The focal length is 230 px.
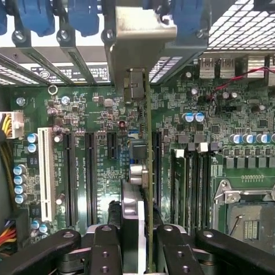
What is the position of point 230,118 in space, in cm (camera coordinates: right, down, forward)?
(8.8, -1.8, 22.0)

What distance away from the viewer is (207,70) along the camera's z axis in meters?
0.198

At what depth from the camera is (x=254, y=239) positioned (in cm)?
22.9

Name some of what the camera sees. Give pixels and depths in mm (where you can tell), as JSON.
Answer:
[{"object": "motherboard", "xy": [98, 149], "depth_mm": 211}, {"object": "gpu", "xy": [148, 172]}, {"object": "blue retainer clips", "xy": [35, 14], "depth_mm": 85}]

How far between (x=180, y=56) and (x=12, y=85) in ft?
0.501

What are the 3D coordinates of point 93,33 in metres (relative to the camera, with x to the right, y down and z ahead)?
(-0.019, -0.045, 0.097)

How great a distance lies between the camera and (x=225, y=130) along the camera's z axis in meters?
0.221

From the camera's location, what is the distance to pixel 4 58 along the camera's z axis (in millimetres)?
115

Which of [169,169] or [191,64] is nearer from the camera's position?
[191,64]

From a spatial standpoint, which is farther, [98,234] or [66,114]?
[66,114]

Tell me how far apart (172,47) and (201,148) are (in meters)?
0.116

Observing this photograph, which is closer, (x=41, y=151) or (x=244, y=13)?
(x=244, y=13)

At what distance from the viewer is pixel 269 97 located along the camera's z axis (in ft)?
0.729

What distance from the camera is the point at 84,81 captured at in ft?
0.626

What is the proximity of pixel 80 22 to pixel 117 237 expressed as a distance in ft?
0.301

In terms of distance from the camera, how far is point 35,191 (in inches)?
8.19

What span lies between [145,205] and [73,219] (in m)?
0.119

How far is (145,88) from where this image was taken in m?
0.122
